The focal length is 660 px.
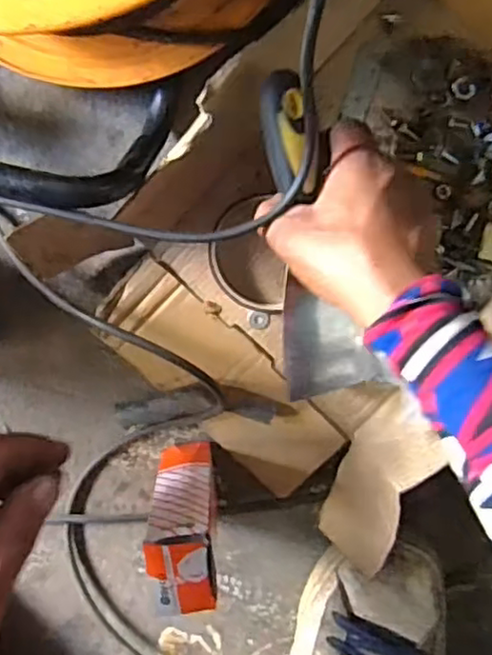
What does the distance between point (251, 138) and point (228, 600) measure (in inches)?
14.01

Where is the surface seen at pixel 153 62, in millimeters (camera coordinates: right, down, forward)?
(-62, -178, 427)

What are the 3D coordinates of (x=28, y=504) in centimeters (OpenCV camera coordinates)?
(-10.2, 8.1, 31.1)

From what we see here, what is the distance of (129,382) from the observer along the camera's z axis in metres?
0.492

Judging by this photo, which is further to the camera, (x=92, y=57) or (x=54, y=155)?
(x=54, y=155)

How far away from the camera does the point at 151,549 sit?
38.1cm

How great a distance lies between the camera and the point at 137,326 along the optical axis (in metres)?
0.475

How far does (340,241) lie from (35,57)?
0.248 metres

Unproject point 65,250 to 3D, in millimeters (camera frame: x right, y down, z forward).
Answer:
(-125, -54, 448)

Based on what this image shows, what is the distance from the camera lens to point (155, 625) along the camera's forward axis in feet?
1.768

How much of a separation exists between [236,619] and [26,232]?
340mm

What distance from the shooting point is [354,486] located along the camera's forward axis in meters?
0.477

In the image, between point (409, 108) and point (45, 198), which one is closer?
point (45, 198)

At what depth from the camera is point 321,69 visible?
0.448 metres

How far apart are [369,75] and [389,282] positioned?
19.1 centimetres

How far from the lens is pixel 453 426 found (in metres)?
0.315

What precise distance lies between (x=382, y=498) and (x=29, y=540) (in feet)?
0.781

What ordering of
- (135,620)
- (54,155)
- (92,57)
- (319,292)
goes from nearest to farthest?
(319,292)
(92,57)
(54,155)
(135,620)

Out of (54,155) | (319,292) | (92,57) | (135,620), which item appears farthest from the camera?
(135,620)

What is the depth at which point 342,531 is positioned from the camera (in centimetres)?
48.0

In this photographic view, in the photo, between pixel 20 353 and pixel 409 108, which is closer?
pixel 409 108

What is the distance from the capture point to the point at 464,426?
12.24 inches

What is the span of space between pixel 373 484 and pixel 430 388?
162mm
